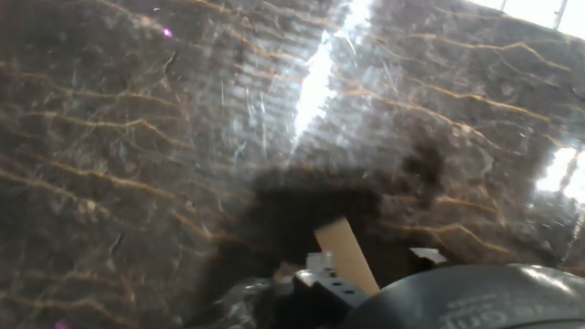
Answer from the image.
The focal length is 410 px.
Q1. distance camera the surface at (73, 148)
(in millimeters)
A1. 321 mm

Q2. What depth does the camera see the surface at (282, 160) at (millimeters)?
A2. 322 mm

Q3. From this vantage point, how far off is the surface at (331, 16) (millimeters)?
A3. 316 mm

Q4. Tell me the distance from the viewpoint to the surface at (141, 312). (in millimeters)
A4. 327 mm

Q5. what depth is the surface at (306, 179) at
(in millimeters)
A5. 323 mm

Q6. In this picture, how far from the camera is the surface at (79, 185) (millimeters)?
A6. 322 mm

